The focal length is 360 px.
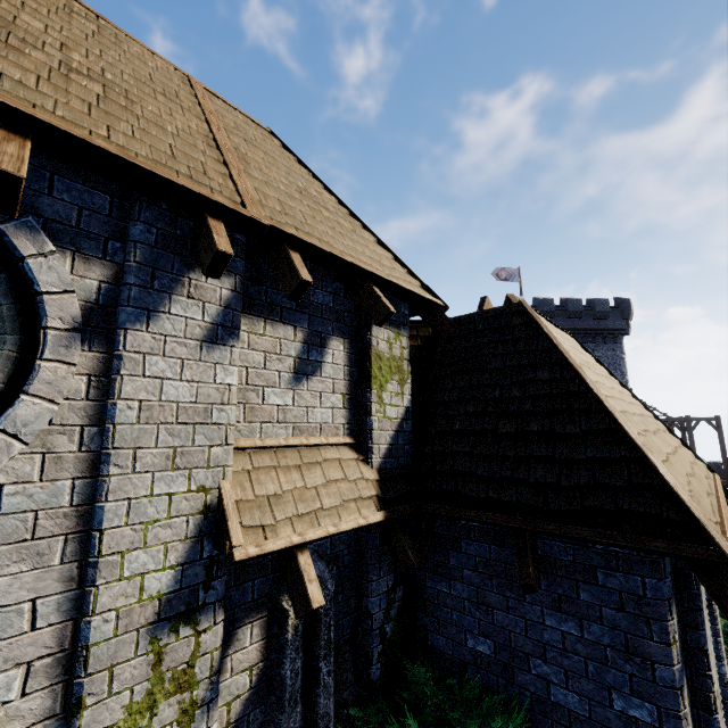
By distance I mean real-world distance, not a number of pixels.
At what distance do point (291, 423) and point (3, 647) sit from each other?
8.54ft

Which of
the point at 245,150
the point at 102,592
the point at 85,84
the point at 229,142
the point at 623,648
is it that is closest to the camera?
the point at 102,592

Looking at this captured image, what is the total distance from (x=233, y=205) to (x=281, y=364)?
170 centimetres

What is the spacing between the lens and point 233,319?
3.56 m

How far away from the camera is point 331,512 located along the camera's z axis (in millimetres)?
3893

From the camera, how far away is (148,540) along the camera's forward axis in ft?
9.20

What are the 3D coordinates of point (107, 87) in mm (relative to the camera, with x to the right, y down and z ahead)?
(-2378, -2568, 3375)

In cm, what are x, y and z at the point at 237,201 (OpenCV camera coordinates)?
(-125, -159, 357)

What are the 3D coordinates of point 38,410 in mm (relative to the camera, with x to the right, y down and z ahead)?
(-2224, 314, 2484)

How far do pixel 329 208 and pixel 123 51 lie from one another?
2.94 meters

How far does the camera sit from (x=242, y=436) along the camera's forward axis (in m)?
3.71

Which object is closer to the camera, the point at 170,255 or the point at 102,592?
the point at 102,592

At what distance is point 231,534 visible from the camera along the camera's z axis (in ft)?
9.91

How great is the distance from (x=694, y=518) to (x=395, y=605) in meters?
3.45

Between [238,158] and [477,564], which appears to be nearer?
[238,158]

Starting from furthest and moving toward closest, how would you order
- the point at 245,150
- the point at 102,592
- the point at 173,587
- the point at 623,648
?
the point at 245,150, the point at 623,648, the point at 173,587, the point at 102,592

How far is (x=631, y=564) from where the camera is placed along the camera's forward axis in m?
3.70

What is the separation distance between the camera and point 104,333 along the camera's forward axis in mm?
2854

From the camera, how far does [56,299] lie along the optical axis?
8.63 ft

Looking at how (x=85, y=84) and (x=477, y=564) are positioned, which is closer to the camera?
(x=85, y=84)

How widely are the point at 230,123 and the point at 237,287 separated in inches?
124

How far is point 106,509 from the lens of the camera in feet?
8.65

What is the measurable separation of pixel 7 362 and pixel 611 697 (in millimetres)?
6097
